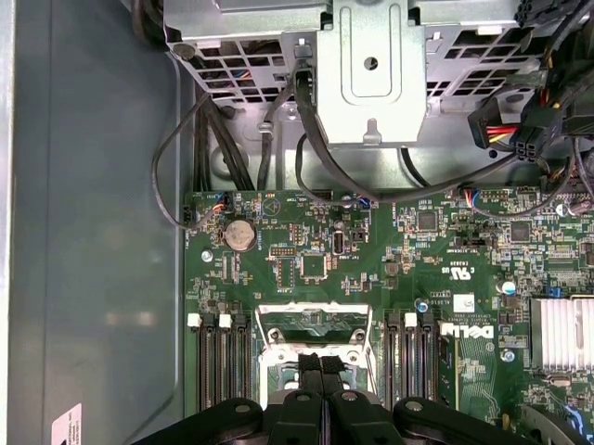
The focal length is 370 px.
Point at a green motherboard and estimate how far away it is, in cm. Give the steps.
Position in the image: (423, 286)
Edges: (185, 304), (531, 316)
Apparent span = √((531 − 185)² + (316 − 304)²) = 346 px
Physical span ≈ 22.6 cm
Distance = focal length × physical span ÷ apparent span = 370 × 22.6 ÷ 346 = 24.2 cm
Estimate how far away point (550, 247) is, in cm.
23.1
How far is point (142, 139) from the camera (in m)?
0.20
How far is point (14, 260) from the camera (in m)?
0.12
